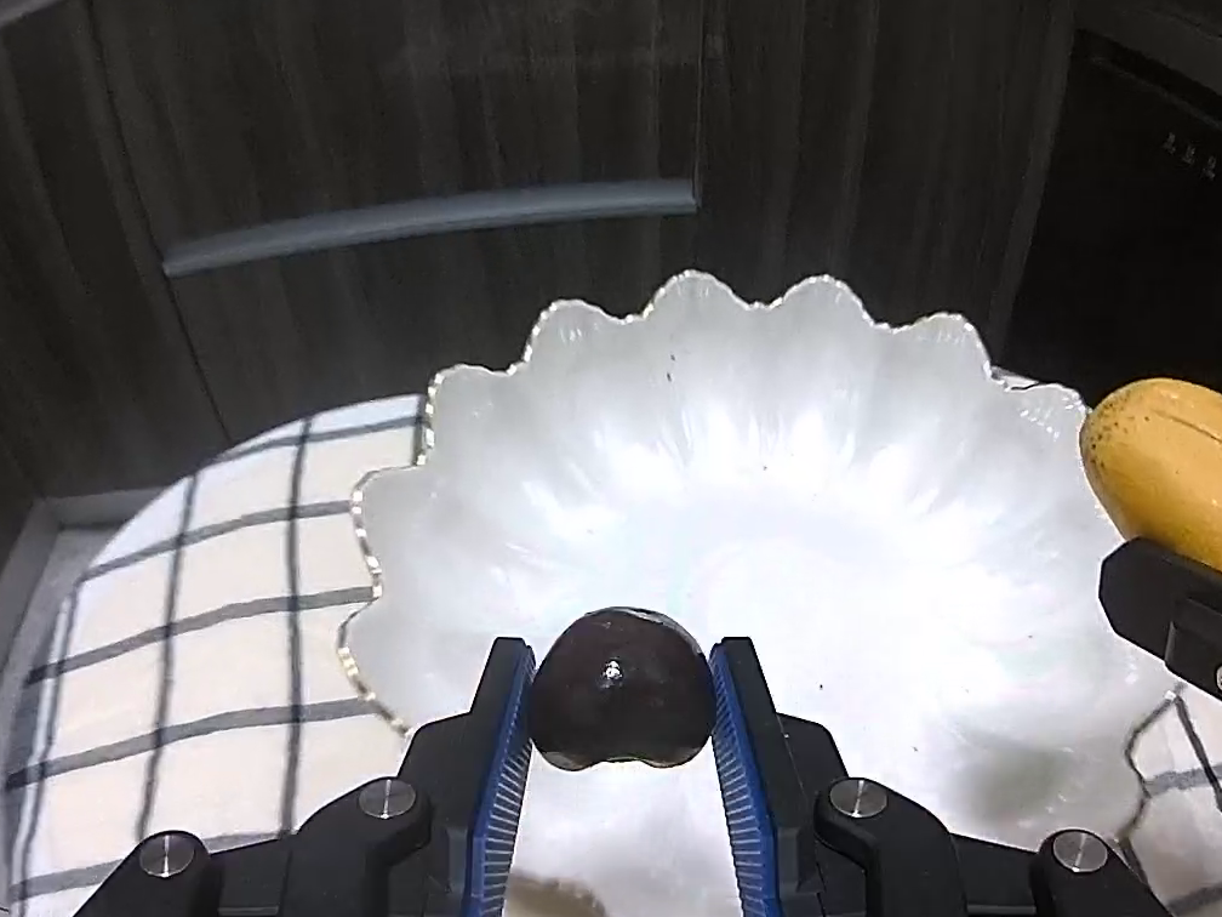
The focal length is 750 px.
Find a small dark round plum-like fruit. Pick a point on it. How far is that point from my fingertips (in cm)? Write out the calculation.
Where the fingertips would meet: pixel (619, 663), depth ≈ 13.1 cm
Small dark round plum-like fruit: pixel (621, 705), depth ≈ 10.7 cm
Forward = object depth − fingertip depth = 10.7 − 13.1 = -2.4 cm
Right of the fingertips ≈ 0.0 cm
Down from the fingertips ≈ 0.0 cm
Total distance = √(forward² + right² + down²) = √((-2.4)² + 0.0² + 0.0²) = 2.4 cm
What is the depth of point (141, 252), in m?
0.67
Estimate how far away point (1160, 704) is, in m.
0.18
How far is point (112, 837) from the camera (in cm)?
20.5
